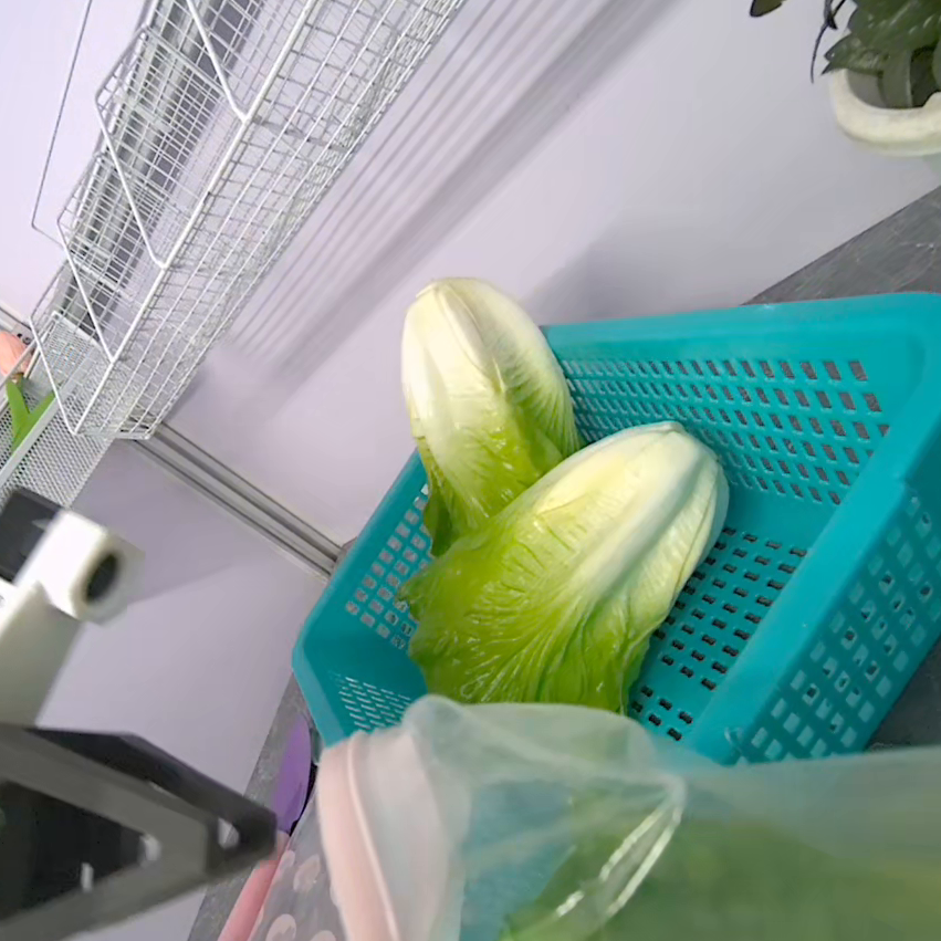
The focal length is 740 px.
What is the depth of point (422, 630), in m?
0.400
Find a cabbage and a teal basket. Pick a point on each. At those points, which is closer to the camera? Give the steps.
Cabbage: pixel (541, 602), depth: about 35.8 cm
Teal basket: pixel (821, 395), depth: about 29.0 cm
Compare the depths: 29.0 < 35.8
Answer: teal basket
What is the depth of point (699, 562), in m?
0.362
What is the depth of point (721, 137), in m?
0.439
